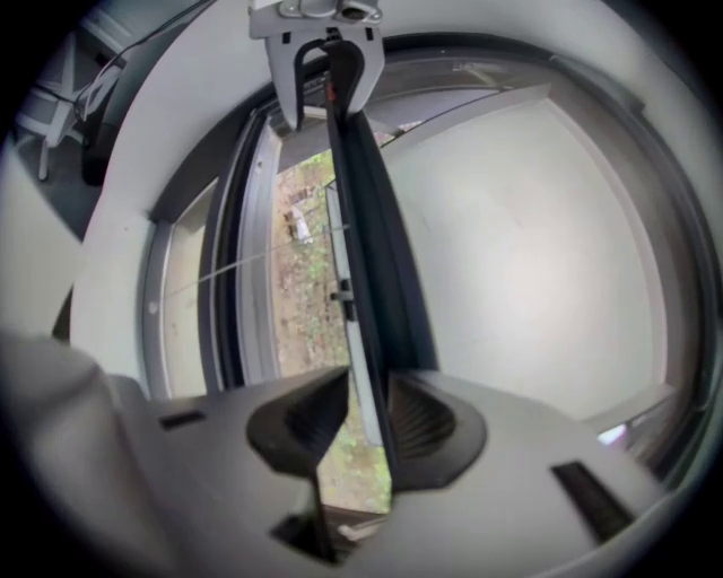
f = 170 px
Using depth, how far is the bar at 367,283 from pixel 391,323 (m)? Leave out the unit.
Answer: 0.033
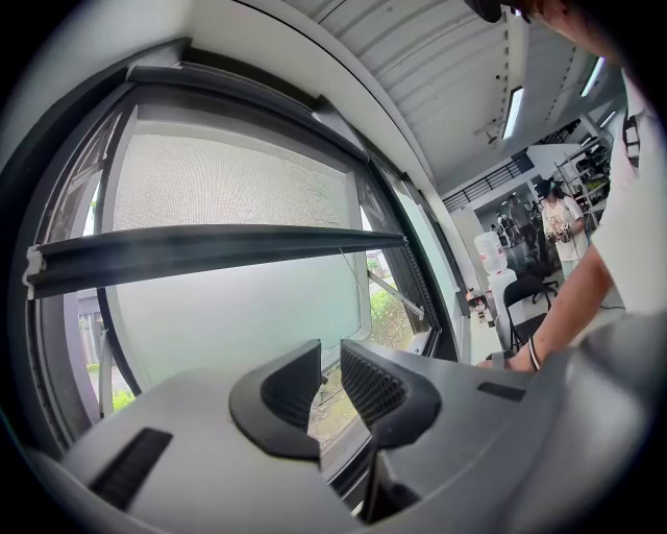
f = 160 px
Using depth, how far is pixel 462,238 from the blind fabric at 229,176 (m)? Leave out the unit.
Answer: 3.367
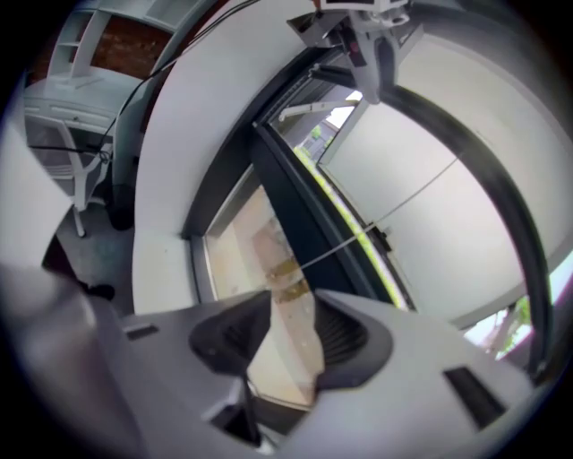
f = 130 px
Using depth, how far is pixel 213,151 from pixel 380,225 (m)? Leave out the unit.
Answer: 0.632
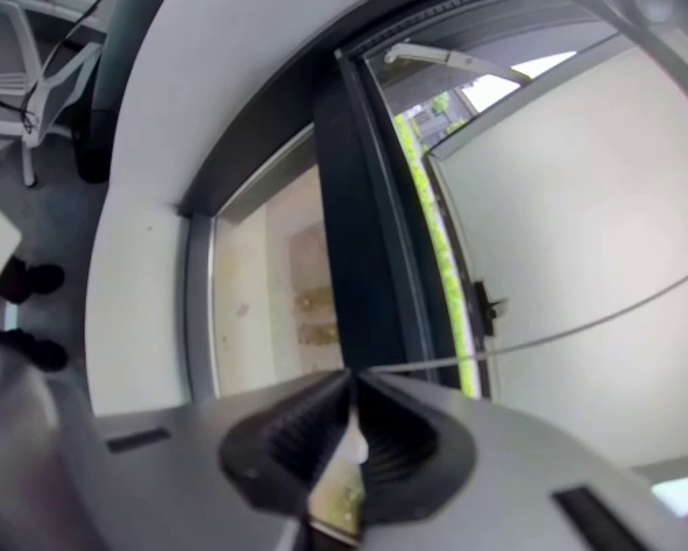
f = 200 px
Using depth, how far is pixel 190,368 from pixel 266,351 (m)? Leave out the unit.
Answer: 0.241
